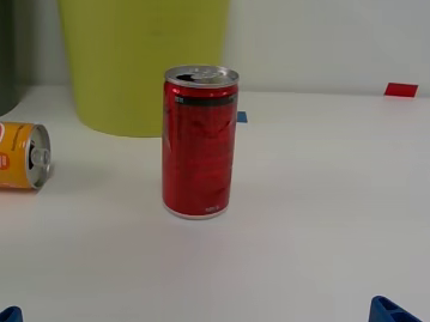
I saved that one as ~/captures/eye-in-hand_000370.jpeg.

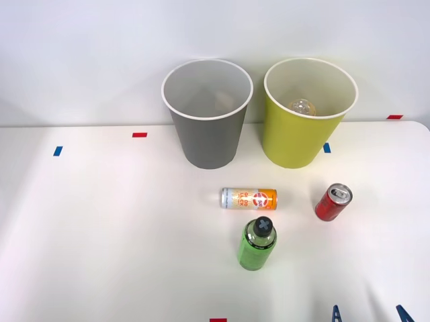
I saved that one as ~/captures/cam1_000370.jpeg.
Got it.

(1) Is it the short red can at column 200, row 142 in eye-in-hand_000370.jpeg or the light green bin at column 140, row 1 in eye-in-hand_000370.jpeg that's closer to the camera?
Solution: the short red can
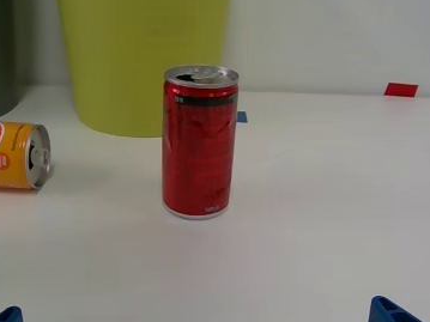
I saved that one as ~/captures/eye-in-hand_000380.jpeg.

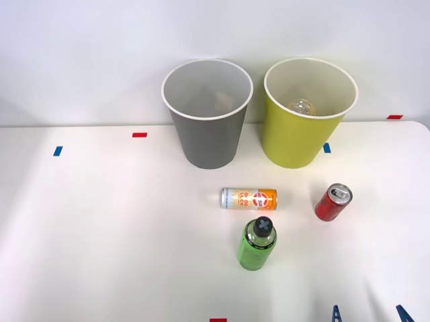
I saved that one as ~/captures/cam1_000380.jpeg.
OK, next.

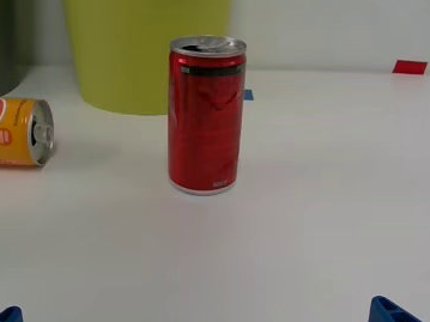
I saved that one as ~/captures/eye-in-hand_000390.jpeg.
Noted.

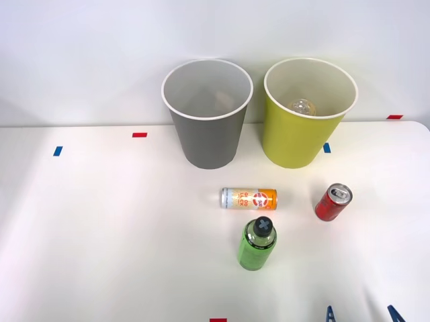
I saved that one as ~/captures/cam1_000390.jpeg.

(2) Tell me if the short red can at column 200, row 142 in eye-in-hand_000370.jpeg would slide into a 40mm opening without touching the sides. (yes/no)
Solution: no
